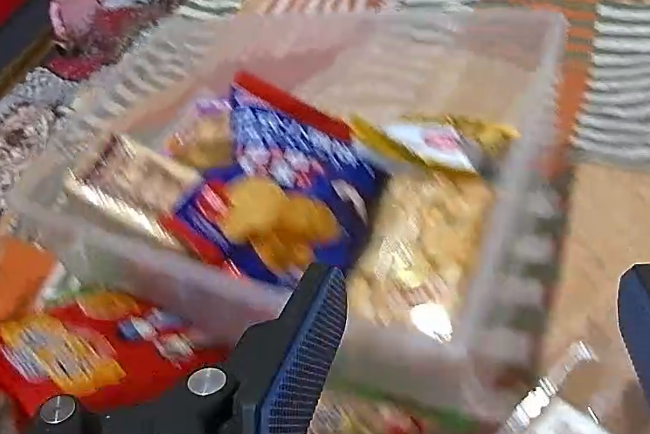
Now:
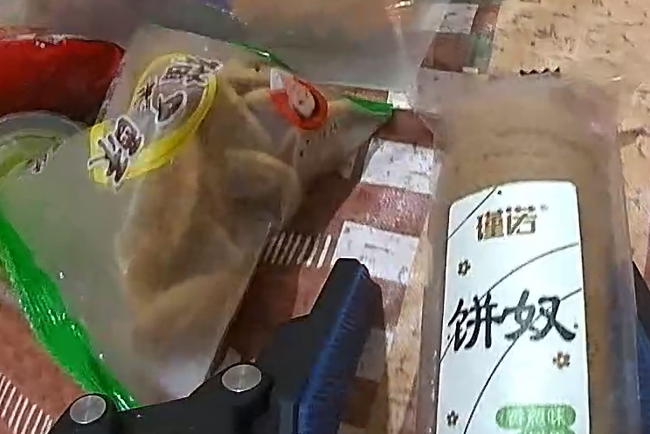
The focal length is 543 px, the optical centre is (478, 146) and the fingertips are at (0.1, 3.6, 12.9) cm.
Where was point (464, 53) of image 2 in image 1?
[522, 379]
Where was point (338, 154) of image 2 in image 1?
out of view
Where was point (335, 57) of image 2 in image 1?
[425, 382]
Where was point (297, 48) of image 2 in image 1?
[394, 378]
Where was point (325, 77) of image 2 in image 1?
[418, 397]
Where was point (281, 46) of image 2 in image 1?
[383, 379]
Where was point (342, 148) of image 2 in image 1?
out of view
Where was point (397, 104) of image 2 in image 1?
[475, 414]
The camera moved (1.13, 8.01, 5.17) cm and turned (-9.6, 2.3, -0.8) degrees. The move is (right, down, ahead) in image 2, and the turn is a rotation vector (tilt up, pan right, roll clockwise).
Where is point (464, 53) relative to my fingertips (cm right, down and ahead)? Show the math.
In image 1: (522, 379)
Lens distortion: too large to triangulate
Estimated depth ≈ 15.2 cm
Right of the camera = (x - centre x) * depth / focal length = (464 - 478) * 15.2 / 543 = -0.4 cm
Down from the camera = (y - centre y) * depth / focal length = (53 - 146) * 15.2 / 543 = -2.6 cm
Offset = (right, down, depth) - fingertips = (-0.4, -2.6, 15.2) - (0.1, 3.6, 12.9) = (-0.5, -6.2, 2.3) cm
Between the fingers? no
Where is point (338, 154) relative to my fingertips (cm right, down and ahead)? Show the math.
In image 1: out of view, so can't triangulate
Estimated depth ≈ 13.4 cm
Right of the camera = (x - centre x) * depth / focal length = (338 - 478) * 13.4 / 543 = -3.5 cm
Down from the camera = (y - centre y) * depth / focal length = (154 - 146) * 13.4 / 543 = 0.2 cm
Offset = (right, down, depth) - fingertips = (-3.5, 0.2, 13.4) - (0.1, 3.6, 12.9) = (-3.6, -3.4, 0.5) cm
Between the fingers? no
